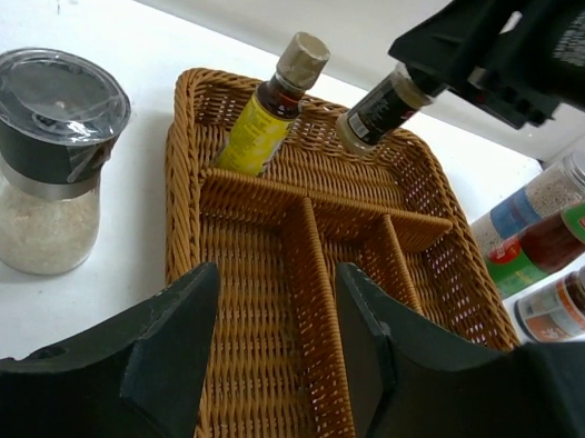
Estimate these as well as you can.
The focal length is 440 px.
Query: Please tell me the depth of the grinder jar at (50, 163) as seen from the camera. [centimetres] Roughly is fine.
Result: 20
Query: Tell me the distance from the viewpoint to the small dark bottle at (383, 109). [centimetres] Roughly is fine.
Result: 32
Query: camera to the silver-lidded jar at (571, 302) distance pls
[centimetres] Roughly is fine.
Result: 45
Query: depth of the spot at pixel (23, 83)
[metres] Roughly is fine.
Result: 0.19
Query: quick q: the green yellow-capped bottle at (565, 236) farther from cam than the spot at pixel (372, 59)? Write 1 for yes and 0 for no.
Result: 0
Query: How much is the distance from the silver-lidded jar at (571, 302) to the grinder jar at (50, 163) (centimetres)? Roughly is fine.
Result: 49
